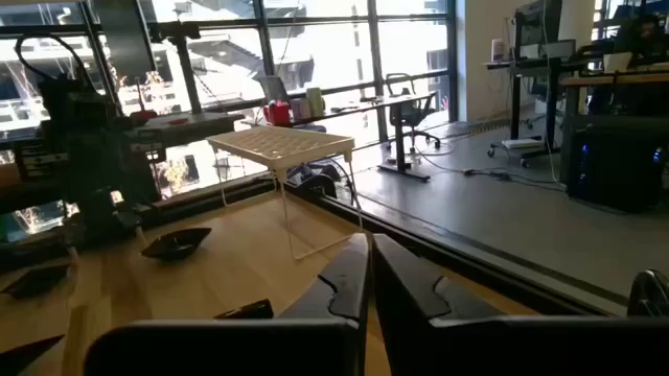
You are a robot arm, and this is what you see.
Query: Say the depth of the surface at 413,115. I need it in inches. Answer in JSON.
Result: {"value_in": 154.0}
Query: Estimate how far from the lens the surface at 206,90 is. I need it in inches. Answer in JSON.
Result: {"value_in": 118.7}
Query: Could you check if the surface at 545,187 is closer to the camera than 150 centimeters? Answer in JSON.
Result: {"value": false}
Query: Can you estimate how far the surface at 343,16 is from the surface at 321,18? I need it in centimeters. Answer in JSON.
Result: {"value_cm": 27.7}
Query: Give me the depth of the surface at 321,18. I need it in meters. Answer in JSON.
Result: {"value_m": 3.473}
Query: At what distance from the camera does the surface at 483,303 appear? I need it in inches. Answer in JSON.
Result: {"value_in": 2.5}
